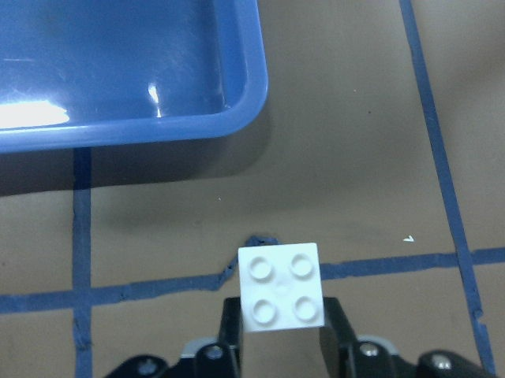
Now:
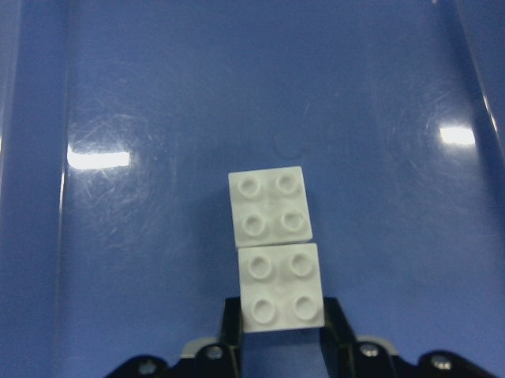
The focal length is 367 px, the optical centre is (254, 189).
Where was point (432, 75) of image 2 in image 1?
out of view
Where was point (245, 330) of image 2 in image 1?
on the gripper
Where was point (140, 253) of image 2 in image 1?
out of view
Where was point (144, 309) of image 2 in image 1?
out of view
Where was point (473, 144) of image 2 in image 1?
out of view
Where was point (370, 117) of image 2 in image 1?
out of view
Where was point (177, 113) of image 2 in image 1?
out of view
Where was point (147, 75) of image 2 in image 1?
out of view
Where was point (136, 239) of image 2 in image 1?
out of view
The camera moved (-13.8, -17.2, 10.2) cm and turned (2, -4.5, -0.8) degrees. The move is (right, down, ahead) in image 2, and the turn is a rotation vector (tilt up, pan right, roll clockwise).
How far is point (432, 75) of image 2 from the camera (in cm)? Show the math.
Match in image 1: out of view, so can't triangulate
Depth by eye ≈ 19.8 cm
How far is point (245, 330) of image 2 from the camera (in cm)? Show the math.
Match in image 1: it moves with the camera, so can't triangulate
Depth by eye ≈ 14.0 cm
